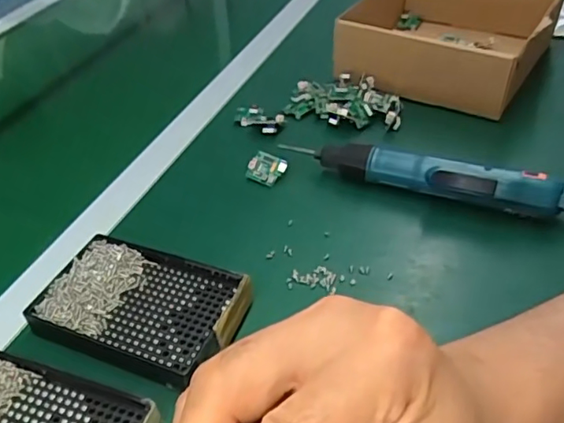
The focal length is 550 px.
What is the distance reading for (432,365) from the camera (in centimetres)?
17.4

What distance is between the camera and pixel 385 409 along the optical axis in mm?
166

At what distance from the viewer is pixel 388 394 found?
16.6cm

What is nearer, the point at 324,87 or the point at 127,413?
the point at 127,413

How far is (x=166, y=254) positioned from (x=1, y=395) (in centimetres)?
14.6

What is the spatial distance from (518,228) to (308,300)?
183 mm

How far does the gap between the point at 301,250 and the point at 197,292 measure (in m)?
0.09

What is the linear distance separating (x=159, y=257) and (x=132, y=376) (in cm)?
9.6

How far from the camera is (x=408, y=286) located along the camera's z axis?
406mm

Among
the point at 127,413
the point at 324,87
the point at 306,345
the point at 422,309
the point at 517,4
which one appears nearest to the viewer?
the point at 306,345

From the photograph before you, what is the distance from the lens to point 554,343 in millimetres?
243

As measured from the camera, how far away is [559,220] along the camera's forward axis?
44.4 centimetres

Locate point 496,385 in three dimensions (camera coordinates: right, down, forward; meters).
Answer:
(0.085, 0.069, 0.218)

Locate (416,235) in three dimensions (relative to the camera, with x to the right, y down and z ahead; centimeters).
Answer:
(11.0, 2.0, 45.2)

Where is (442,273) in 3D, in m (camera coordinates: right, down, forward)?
(0.120, 0.047, 0.411)

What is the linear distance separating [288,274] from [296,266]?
1.0 centimetres

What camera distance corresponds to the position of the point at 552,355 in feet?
0.77

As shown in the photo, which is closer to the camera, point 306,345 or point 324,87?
point 306,345

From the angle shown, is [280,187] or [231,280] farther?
[280,187]

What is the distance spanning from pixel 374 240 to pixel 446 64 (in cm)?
22.5

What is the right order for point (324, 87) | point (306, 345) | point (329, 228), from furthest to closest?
point (324, 87)
point (329, 228)
point (306, 345)

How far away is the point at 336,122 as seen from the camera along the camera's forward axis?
1.862 ft

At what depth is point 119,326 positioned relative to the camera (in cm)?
37.3
